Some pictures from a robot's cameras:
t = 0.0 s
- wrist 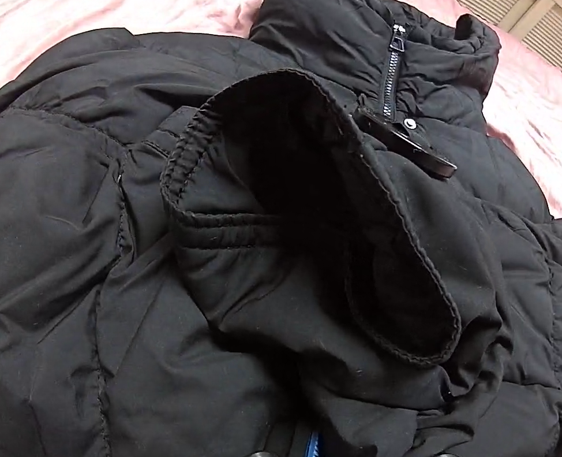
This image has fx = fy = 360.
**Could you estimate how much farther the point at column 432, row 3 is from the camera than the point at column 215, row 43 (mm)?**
447 millimetres

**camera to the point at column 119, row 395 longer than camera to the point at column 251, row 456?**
yep

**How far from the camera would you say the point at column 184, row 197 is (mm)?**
102 millimetres

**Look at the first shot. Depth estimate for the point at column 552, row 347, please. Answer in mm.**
144 millimetres

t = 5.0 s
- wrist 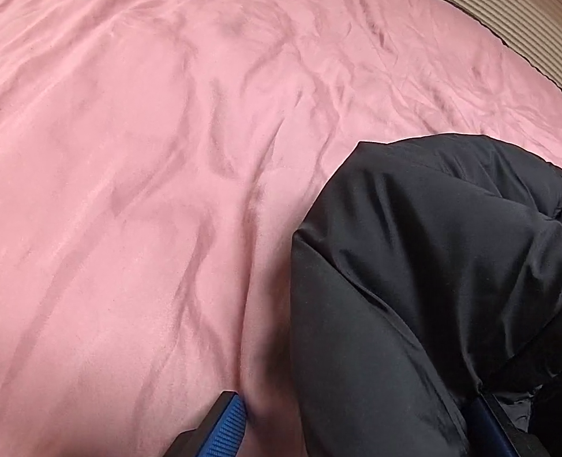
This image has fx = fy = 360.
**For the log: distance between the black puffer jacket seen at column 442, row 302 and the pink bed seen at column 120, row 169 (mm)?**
131 millimetres

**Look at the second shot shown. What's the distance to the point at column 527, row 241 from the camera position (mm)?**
85 millimetres

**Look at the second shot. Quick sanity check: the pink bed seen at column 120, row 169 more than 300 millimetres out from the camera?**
nope

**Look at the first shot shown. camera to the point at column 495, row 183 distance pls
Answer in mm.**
250 millimetres

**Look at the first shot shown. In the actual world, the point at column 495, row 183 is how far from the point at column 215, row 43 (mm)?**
245 millimetres

